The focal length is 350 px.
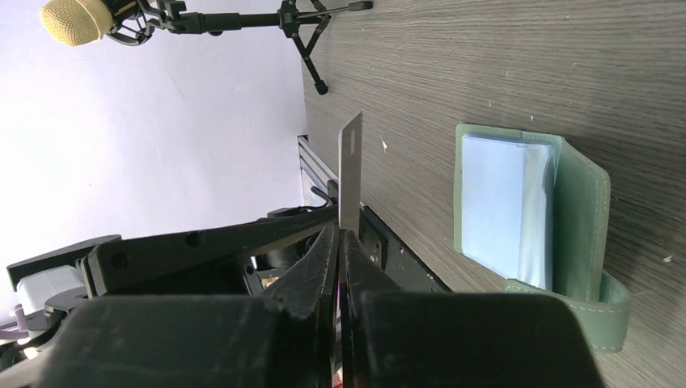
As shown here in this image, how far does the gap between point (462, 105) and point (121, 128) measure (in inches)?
23.67

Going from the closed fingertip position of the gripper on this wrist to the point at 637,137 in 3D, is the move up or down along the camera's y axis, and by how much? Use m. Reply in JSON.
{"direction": "up", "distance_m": 0.043}

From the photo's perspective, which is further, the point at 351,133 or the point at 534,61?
the point at 534,61

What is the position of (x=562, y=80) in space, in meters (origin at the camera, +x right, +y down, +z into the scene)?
(0.113, -0.060, 0.181)

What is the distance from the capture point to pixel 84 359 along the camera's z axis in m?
0.030

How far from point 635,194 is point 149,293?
0.228 m

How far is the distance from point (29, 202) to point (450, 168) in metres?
0.714

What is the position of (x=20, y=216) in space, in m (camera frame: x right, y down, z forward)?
(-0.571, 0.037, 0.609)

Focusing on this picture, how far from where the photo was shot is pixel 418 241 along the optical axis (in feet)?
1.186

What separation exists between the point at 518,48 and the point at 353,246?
0.539 ft

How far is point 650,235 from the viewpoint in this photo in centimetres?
15.7

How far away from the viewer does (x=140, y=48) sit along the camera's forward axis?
1.882 ft

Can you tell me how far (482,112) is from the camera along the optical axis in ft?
0.782

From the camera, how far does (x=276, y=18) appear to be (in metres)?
0.416

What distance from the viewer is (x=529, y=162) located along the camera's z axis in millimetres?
199

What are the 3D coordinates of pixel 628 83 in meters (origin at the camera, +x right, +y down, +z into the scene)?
(0.125, -0.049, 0.152)

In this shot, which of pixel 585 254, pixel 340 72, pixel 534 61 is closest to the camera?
pixel 585 254

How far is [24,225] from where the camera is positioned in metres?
0.618

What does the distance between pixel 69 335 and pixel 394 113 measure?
0.344m

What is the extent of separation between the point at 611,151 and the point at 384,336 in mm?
185

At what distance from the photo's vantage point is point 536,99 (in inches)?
7.76

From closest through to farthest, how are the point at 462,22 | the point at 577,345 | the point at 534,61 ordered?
the point at 577,345 < the point at 534,61 < the point at 462,22

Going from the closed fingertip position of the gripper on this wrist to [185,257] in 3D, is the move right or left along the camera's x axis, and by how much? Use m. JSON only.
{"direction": "left", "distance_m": 0.074}

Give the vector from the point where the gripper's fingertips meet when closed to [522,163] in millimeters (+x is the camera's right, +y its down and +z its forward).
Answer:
(107, -35, 54)

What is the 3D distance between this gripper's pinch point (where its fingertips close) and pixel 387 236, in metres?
0.291

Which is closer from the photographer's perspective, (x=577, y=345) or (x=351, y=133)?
(x=577, y=345)
